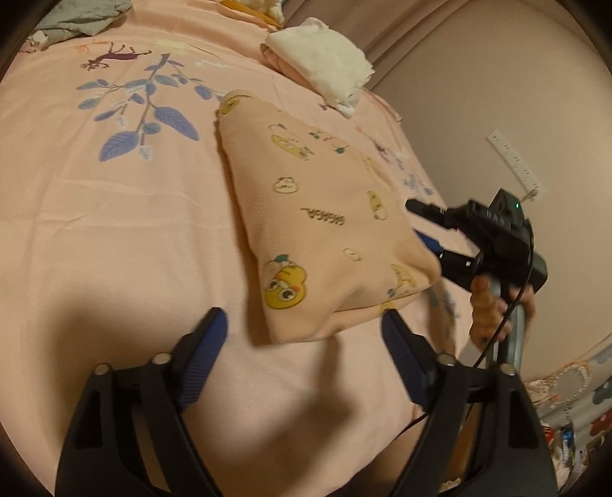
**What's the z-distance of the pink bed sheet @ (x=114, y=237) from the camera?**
Close to 8.5 cm.

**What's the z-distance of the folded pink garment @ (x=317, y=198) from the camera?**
Close to 14.1 cm.

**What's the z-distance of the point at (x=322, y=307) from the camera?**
Close to 10.8 cm.

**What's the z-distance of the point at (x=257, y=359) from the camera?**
Close to 10.2 cm.

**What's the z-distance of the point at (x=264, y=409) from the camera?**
Close to 8.9 cm.

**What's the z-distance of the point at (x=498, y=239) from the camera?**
Close to 16.1 cm.

